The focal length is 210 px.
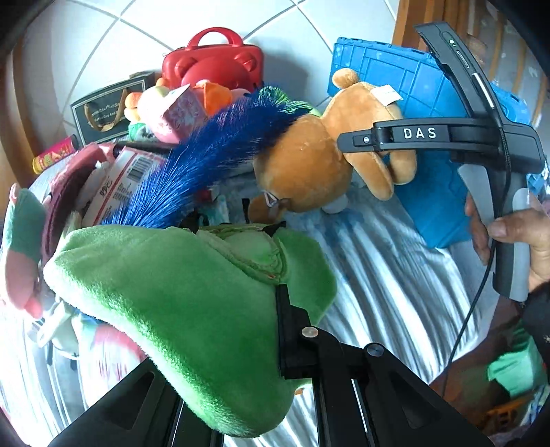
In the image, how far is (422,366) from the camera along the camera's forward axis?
18.5 centimetres

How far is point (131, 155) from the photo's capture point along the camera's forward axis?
19.8 centimetres

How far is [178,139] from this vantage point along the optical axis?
0.878 ft

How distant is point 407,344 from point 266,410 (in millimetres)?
245

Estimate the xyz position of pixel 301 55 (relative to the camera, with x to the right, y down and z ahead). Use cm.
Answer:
(11.4, -66.8, 57.2)

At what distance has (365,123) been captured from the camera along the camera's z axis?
15.8 cm

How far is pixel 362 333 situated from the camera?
0.709 ft

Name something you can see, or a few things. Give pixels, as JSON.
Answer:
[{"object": "bear", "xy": [309, 165]}, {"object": "blue crate", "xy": [423, 113]}, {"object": "green plush hat", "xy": [179, 296]}]

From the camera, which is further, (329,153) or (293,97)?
(293,97)

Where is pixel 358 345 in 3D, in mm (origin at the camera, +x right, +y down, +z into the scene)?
(101, 128, 209)

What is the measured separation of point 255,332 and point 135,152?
23.9 cm

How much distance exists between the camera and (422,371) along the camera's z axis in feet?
0.589

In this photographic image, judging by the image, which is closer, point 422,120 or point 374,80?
point 422,120

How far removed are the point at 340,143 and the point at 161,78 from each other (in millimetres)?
417

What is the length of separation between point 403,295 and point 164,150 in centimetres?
40.4

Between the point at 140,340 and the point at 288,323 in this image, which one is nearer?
the point at 140,340

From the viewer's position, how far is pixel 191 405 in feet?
0.155

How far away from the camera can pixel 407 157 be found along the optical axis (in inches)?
5.85
